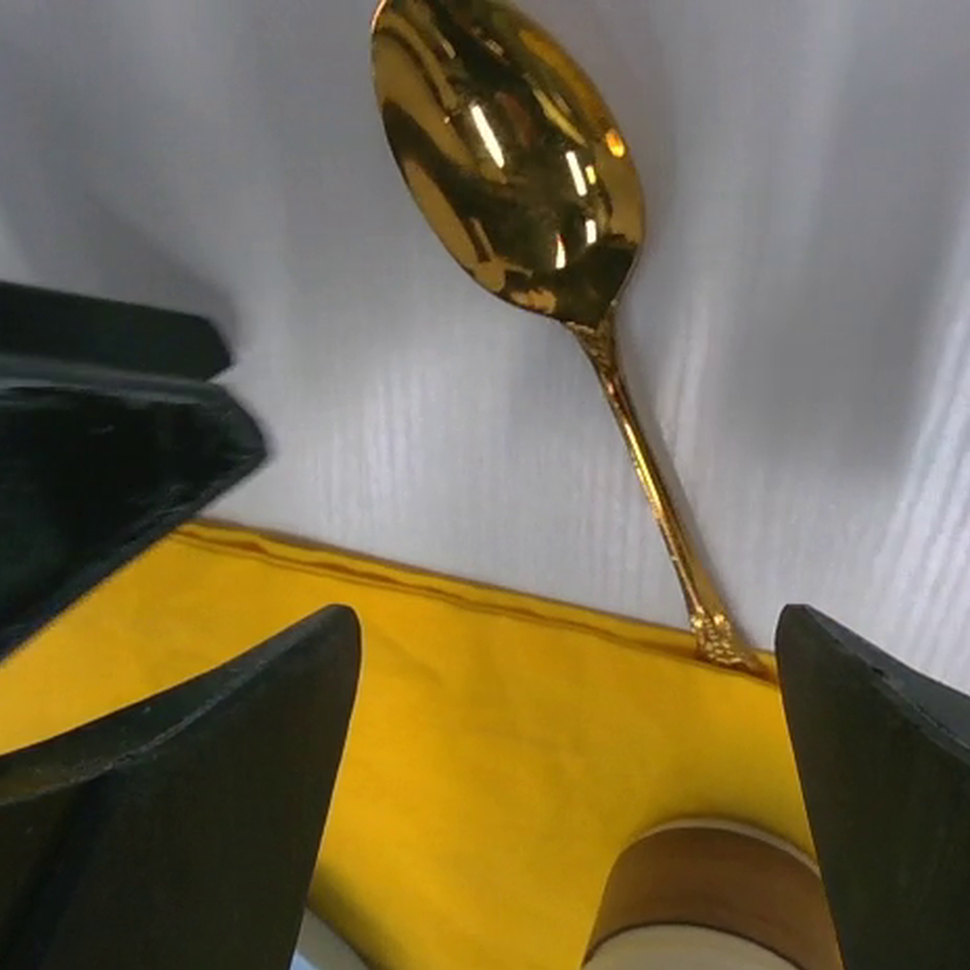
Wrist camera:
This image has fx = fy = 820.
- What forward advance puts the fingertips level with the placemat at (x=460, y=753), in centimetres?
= 2.0
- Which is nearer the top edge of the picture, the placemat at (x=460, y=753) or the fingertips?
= The fingertips
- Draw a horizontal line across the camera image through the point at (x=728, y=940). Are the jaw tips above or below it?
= Above
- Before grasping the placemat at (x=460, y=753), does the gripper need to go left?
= Yes
